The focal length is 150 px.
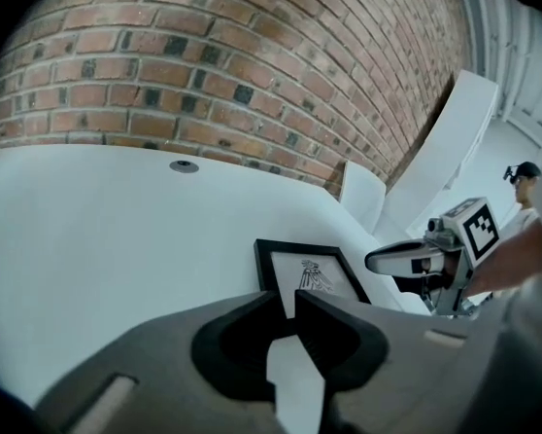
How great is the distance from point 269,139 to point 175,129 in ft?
0.797

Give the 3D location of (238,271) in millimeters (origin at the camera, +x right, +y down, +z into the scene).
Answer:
(-36, 60, 155)

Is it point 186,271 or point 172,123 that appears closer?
point 186,271

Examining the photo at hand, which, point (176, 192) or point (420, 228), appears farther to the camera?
point (420, 228)

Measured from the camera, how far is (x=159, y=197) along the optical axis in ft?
0.621

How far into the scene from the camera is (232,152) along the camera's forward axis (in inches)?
14.96

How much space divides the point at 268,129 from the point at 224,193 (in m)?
0.235

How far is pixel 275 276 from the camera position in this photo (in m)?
0.151

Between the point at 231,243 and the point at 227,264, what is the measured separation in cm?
3.1

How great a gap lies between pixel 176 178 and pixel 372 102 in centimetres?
65.5

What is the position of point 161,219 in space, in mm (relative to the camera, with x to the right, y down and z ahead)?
(-137, 2, 164)

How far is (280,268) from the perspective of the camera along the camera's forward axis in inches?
6.55

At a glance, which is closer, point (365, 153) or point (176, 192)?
point (176, 192)

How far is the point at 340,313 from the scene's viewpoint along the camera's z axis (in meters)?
0.057

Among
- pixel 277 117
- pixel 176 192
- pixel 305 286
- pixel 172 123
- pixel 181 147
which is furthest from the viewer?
pixel 277 117

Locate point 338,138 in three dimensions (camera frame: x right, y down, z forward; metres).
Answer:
(0.236, -0.284, 0.459)

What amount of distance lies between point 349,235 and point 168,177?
40.1 cm

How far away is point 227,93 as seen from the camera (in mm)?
277

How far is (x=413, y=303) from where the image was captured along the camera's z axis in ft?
0.695

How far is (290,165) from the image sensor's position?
47.5 cm

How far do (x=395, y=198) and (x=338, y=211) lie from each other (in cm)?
62.4

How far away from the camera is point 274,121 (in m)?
0.357

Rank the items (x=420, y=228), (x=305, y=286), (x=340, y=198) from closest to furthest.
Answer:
(x=305, y=286) < (x=340, y=198) < (x=420, y=228)
